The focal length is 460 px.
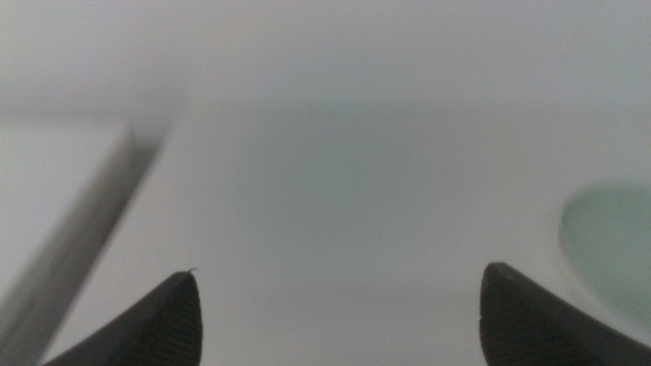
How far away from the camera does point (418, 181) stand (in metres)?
0.485

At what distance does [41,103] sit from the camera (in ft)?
2.138

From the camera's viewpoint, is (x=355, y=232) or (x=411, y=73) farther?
(x=411, y=73)

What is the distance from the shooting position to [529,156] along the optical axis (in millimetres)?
530

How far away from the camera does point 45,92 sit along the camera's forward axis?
64.1cm

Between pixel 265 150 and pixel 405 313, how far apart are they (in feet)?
0.871

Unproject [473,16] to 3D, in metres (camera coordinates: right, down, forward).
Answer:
(0.180, -0.202, 0.562)

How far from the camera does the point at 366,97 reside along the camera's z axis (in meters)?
0.629

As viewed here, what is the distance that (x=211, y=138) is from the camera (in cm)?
56.0

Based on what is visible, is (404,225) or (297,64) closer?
(404,225)

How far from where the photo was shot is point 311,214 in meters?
0.442

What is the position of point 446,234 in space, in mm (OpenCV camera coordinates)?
(109, 47, 417)

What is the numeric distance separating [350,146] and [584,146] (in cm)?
27.5

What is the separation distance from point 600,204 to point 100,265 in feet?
1.531

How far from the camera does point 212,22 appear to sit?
576 millimetres

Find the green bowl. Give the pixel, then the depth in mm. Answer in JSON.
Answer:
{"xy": [610, 244], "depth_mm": 409}

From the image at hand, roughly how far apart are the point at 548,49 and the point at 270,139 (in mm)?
368

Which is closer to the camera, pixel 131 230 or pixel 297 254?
pixel 297 254
